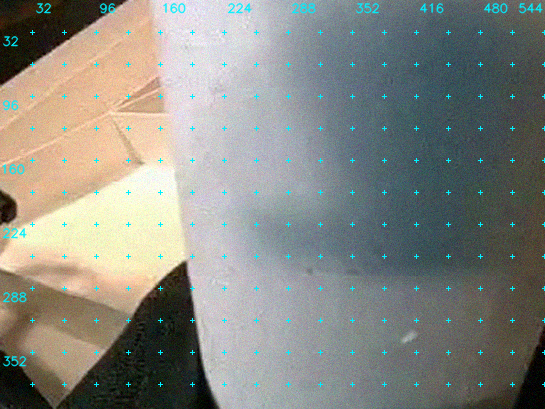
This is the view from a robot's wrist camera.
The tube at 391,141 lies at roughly 4.4 cm from the camera.
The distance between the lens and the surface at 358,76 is 4.3 cm.
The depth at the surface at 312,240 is 5.1 cm.
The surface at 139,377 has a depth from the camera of 6.9 cm.
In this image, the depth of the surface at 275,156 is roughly 4.8 cm.
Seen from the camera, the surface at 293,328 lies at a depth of 5.6 cm.
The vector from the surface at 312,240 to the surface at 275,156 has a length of 0.8 cm.
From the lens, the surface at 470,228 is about 4.9 cm away.
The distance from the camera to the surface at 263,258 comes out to 5.4 cm.
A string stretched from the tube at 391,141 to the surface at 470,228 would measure 1.1 cm.
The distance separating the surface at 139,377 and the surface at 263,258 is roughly 2.6 cm.
